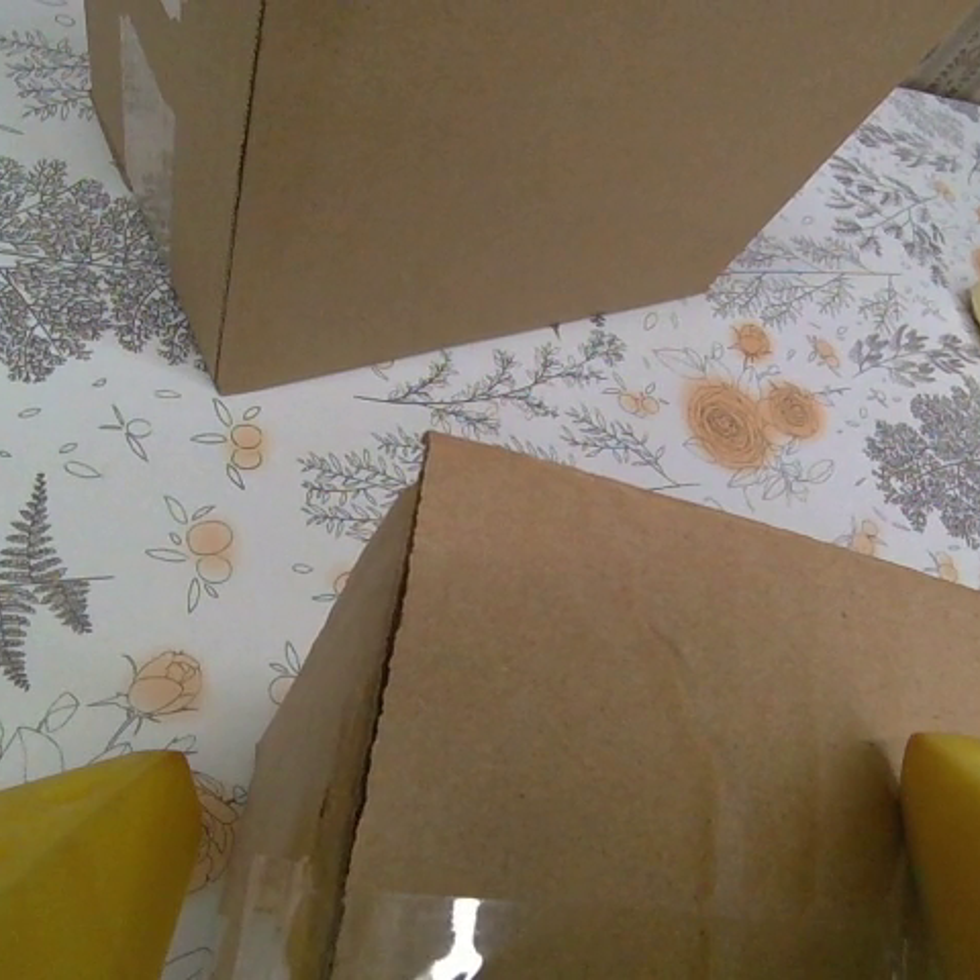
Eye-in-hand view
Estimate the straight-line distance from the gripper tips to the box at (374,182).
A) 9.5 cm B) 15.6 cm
B)
